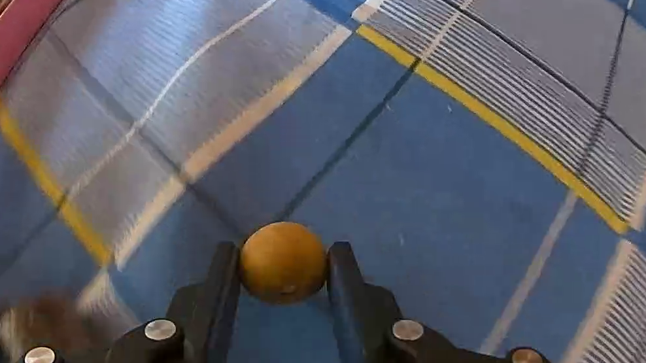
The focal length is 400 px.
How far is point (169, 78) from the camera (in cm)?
18.3
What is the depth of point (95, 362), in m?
0.07
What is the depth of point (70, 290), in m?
0.14
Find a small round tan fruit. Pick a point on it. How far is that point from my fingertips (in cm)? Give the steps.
Where the fingertips would meet: at (286, 258), depth ≈ 12.9 cm
Small round tan fruit: at (283, 263), depth ≈ 10.6 cm
Ahead = object depth - fingertip depth = 10.6 - 12.9 = -2.3 cm
Right of the fingertips ≈ -0.1 cm
Down from the fingertips ≈ -0.5 cm
Straight-line distance = √(ahead² + right² + down²) = √((-2.3)² + (-0.1)² + (-0.5)²) = 2.4 cm
